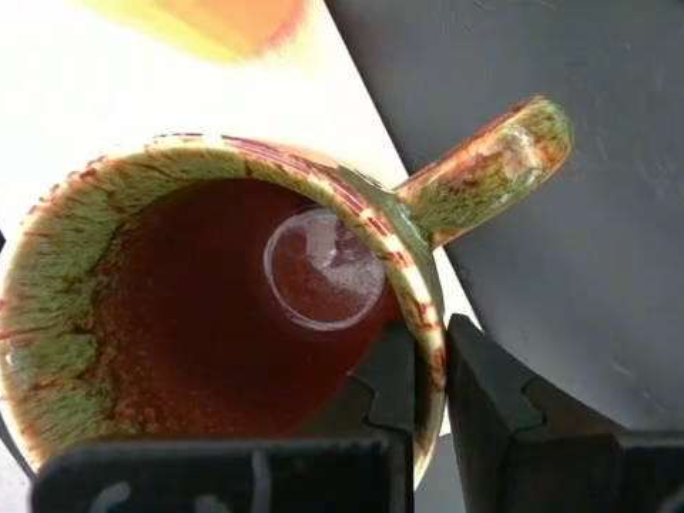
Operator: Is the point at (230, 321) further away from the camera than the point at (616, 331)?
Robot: no
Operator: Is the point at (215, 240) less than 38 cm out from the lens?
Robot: yes
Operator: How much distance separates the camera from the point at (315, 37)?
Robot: 21.0 cm
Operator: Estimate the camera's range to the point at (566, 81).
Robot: 22.7 cm
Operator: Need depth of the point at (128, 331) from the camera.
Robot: 14.4 cm
